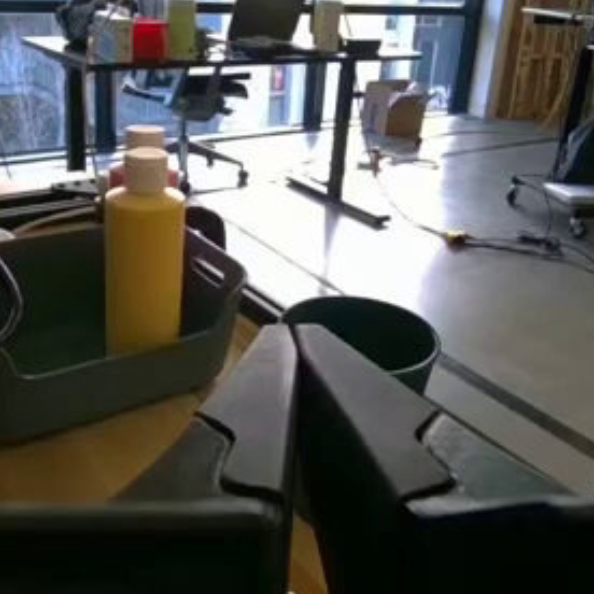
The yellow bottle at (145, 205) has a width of 5 cm.
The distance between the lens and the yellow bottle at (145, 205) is 42 cm.
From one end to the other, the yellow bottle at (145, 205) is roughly 13 cm.
